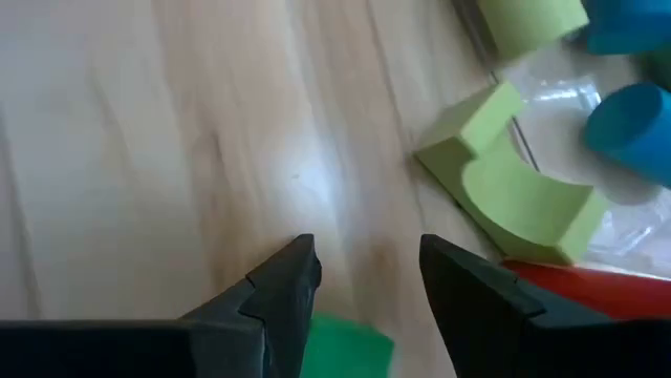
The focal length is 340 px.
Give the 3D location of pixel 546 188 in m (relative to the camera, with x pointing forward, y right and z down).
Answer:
(0.121, 0.073, -0.001)

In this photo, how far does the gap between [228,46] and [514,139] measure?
0.12 m

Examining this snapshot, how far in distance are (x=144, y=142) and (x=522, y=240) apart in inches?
4.93

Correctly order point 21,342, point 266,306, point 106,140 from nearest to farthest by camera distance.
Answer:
1. point 21,342
2. point 266,306
3. point 106,140

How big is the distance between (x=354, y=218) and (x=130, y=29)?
95 mm

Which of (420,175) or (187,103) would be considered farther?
(420,175)

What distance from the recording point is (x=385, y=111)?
13.0 cm

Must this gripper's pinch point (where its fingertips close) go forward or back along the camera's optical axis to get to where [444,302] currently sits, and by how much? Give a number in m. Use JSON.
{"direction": "back", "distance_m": 0.018}

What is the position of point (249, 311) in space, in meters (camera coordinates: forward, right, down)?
(0.061, -0.017, 0.022)

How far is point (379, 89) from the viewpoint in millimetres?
130

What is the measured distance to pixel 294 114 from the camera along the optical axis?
119mm

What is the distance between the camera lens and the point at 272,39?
0.393ft

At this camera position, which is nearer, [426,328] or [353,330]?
[353,330]

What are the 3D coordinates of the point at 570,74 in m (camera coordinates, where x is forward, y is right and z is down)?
(0.161, 0.110, -0.056)

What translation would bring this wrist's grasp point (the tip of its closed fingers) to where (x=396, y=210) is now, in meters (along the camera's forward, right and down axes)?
(0.018, 0.010, -0.011)

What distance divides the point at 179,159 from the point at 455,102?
107 millimetres

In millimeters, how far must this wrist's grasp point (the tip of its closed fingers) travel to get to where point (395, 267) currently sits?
20

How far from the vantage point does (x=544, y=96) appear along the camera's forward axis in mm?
155

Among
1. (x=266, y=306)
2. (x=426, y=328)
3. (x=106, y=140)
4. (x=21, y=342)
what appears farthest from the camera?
(x=426, y=328)

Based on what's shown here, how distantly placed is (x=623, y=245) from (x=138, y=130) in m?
0.21

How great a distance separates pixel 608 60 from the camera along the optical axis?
17.0 cm

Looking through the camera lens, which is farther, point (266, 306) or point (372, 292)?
point (372, 292)

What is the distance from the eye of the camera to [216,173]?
109 mm

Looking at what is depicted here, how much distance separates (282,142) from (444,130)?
57mm

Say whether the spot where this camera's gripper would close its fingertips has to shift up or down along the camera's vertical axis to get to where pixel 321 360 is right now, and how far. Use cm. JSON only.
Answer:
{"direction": "down", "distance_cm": 3.1}

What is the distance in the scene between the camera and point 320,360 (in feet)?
0.32

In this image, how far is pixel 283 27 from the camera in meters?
0.12
